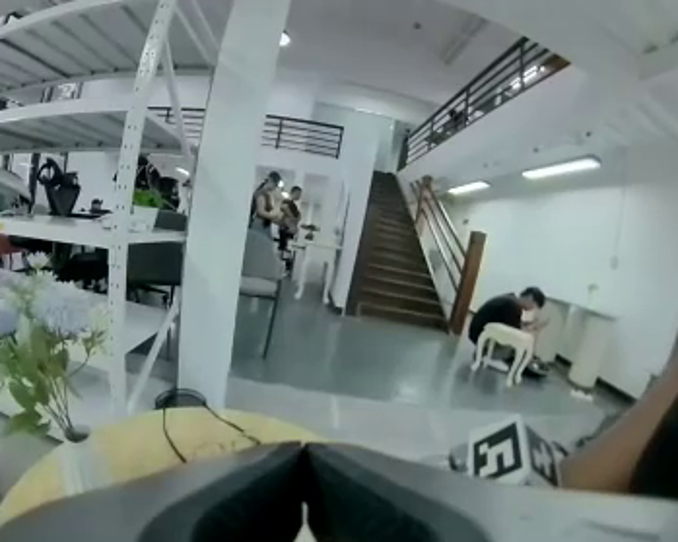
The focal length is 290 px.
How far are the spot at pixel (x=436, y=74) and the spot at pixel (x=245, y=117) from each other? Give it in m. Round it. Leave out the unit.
6.93
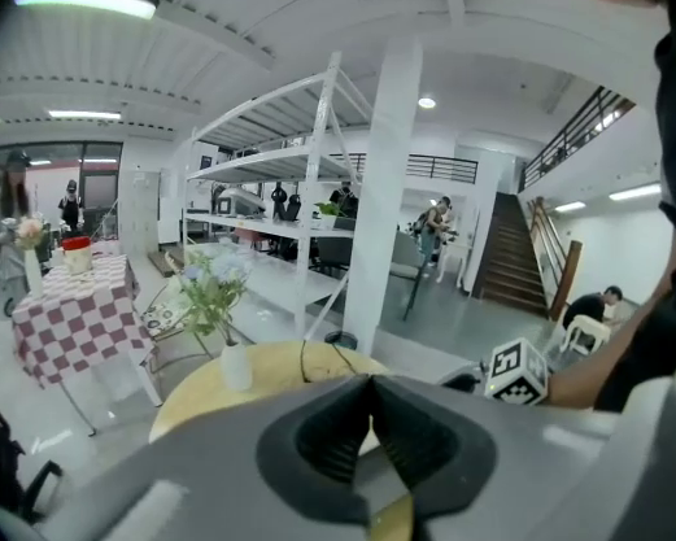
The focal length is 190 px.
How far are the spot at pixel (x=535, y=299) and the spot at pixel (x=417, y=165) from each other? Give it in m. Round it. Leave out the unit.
5.43
